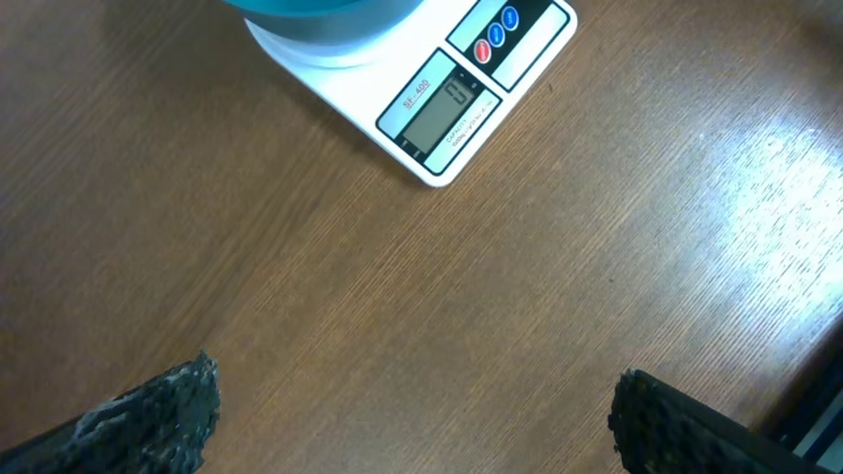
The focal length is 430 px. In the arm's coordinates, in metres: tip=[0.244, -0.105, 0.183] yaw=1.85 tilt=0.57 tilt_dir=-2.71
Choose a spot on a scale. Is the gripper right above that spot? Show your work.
Scale: pixel (426, 83)
Going straight down, the gripper lands at: (448, 318)
Gap right in the picture ≈ -0.014 m
Gap up in the picture ≈ 0.155 m
Picture right, in the arm's axes = (cos(yaw), sin(yaw)) = (cos(1.85), sin(1.85)) = (-0.276, 0.961)
Picture up, in the arm's axes = (-sin(yaw), cos(yaw)) = (-0.961, -0.276)
Move = gap right × picture right + gap up × picture up = -0.014 × (-0.276, 0.961) + 0.155 × (-0.961, -0.276) = (-0.145, -0.056) m
New position = tip + move = (0.244, -0.105) + (-0.145, -0.056) = (0.099, -0.161) m
Length of the move = √((-0.145)² + (-0.056)²) = 0.155 m
Lined up (within 0.02 m)? 0.155 ≥ 0.02, so no
